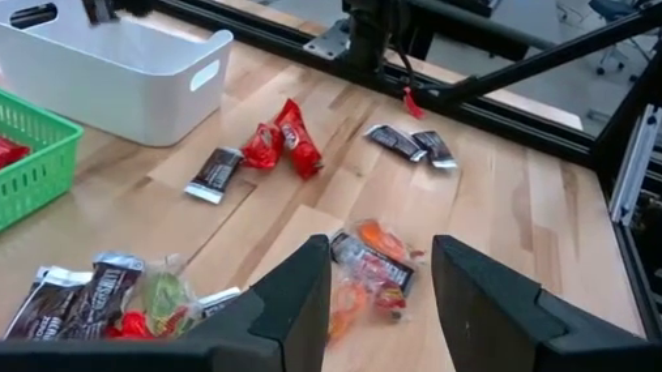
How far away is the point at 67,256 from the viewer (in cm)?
29.7

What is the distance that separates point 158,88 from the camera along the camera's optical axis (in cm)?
36.3

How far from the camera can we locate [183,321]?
26.4cm

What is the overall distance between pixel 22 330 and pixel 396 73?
0.533m

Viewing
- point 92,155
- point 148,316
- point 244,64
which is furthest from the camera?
point 244,64

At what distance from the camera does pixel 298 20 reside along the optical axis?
735 millimetres

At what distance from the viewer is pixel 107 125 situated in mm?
400

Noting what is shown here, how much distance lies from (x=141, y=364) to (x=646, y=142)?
0.658 metres

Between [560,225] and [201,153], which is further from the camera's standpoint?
[560,225]

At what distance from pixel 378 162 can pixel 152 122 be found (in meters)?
0.231

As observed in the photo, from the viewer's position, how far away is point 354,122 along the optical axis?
52.6cm

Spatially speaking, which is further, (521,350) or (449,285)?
(449,285)

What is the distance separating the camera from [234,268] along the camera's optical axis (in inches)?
12.53

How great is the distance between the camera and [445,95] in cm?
58.3

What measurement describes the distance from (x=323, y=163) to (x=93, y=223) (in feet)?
0.700

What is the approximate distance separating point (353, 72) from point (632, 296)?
0.428m

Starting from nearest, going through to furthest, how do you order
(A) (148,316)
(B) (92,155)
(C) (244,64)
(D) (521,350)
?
(D) (521,350), (A) (148,316), (B) (92,155), (C) (244,64)

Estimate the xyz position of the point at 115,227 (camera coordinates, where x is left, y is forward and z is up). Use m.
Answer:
(0.163, 0.325, -0.031)

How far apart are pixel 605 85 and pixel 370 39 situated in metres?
3.519

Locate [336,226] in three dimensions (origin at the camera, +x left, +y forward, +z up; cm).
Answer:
(-0.5, 37.6, -3.6)

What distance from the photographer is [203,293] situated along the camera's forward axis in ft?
0.975

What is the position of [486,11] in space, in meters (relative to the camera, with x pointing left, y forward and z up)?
(-0.307, 0.816, 0.346)

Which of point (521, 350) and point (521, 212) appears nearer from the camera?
point (521, 350)
